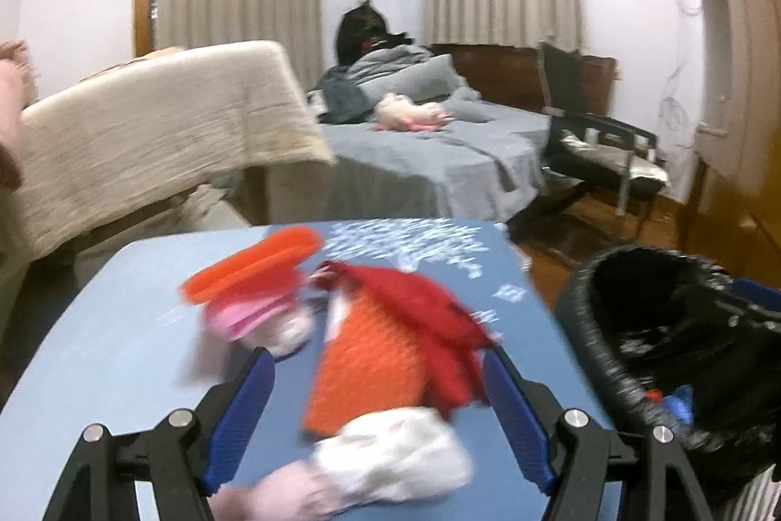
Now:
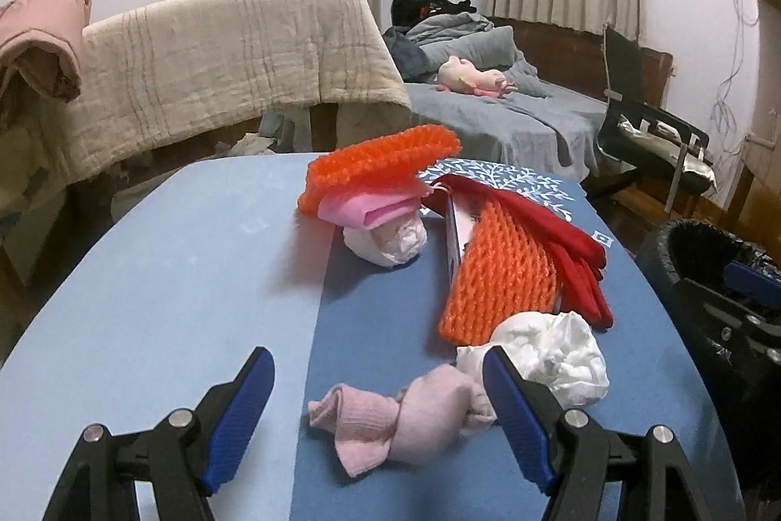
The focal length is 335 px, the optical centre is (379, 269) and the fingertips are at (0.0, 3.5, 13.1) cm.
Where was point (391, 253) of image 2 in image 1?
[275, 346]
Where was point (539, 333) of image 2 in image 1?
[375, 437]
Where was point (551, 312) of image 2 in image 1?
[411, 405]
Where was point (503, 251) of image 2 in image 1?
[365, 346]
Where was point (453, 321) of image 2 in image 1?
[314, 417]
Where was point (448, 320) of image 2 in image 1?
[310, 416]
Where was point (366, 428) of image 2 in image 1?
[227, 513]
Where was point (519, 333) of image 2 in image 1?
[357, 437]
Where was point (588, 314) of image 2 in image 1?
[449, 404]
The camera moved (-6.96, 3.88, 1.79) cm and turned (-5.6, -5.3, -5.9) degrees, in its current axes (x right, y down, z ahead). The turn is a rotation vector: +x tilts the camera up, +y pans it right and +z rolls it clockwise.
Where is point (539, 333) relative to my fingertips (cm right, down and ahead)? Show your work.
Match in image 1: (375, 437)
Lens distortion: too large to triangulate
Depth by eye: about 14.3 cm
Right of the camera: about 7.6 cm
Down from the camera: about 3.0 cm
From the fingertips = (right, down, depth) - fingertips = (7.6, 3.0, 14.3) - (0.0, 3.5, 13.1) = (7.6, -0.5, 1.2) cm
If I closed now, would that point be between the fingertips? no
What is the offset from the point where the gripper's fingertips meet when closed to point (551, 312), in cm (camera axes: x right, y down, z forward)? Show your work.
Match in image 1: (411, 405)
Lens distortion: too large to triangulate
Depth by eye: about 18.2 cm
Right of the camera: about 10.4 cm
Down from the camera: about 2.6 cm
From the fingertips = (right, down, depth) - fingertips = (10.4, 2.6, 18.2) - (0.0, 3.5, 13.1) = (10.4, -0.9, 5.1) cm
If I closed now, would that point be between the fingertips? no
